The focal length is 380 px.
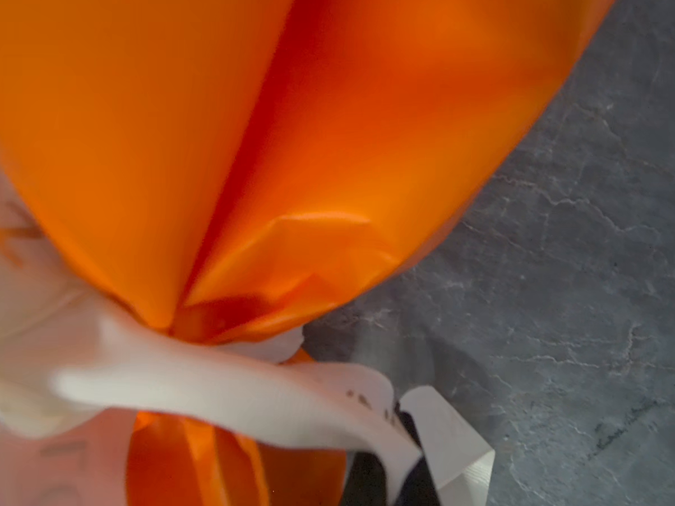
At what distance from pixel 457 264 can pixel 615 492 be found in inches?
4.72

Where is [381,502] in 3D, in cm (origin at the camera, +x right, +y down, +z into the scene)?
(0.8, 4.1, 6.9)

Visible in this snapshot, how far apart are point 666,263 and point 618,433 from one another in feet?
0.225

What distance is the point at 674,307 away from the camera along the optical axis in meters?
0.131

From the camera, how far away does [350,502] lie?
0.069 meters

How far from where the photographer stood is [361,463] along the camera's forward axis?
7.8cm

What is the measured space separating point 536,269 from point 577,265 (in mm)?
16

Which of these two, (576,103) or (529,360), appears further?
(529,360)

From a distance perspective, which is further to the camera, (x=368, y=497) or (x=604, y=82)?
(x=604, y=82)

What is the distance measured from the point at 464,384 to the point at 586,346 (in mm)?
49

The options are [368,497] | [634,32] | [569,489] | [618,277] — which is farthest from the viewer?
[569,489]

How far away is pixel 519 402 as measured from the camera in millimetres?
145

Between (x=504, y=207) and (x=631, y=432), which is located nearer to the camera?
(x=504, y=207)

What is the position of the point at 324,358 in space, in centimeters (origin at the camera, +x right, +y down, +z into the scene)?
(-0.3, 3.6, 14.5)

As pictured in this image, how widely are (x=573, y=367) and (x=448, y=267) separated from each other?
6.4 cm

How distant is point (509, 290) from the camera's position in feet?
0.438

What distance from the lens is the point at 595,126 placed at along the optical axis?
11.6 centimetres

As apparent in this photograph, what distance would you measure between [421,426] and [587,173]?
0.100 metres

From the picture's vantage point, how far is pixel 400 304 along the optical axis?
13.7cm

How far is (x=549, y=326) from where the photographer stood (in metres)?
0.136

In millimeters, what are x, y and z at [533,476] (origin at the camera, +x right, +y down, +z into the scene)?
(82, 86, 154)

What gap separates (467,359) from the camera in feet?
0.464

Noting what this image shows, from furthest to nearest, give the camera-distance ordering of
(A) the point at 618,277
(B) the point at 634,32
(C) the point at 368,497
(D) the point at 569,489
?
1. (D) the point at 569,489
2. (A) the point at 618,277
3. (B) the point at 634,32
4. (C) the point at 368,497
